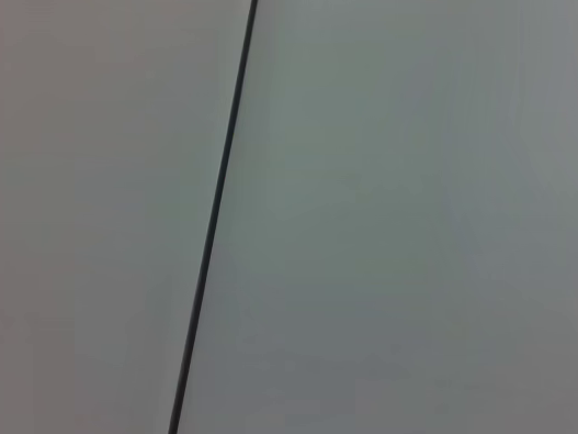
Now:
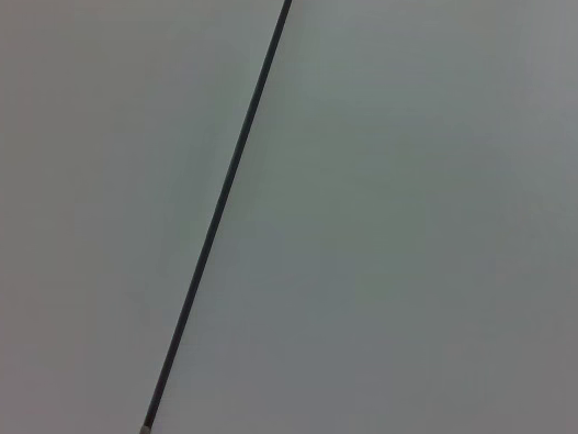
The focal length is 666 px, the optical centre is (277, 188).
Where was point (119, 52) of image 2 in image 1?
[50, 273]
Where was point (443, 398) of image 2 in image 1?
out of view
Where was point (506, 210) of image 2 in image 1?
[471, 373]
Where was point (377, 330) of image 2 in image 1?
out of view
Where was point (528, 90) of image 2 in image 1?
[468, 243]
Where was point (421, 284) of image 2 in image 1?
out of view
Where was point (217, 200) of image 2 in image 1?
[170, 412]
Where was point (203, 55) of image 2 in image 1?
[138, 259]
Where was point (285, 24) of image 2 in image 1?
[219, 213]
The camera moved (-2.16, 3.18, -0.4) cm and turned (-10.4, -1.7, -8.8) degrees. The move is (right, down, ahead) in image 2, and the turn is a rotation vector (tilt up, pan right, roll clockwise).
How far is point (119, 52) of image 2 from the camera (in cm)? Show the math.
Same point in image 1: (50, 273)
Lens distortion: small
With the camera's turn undone = (50, 273) rotated by (10.4, 1.7, 8.8) degrees = (71, 118)
Disparity in y = 118 − 52 = 66 px
Pixels from centre = 118 − 188 = -70 px
Depth = (focal length × move down − pixels from centre × move ahead) / disparity = (666 × 3.18 − (-70) × (-0.4)) / 66 = (2117.88 − 28) / 66 = 2089.88 / 66 = 31.7 cm
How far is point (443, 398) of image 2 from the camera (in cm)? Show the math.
Same point in image 1: out of view, so can't triangulate
Depth ≈ 31.1 cm
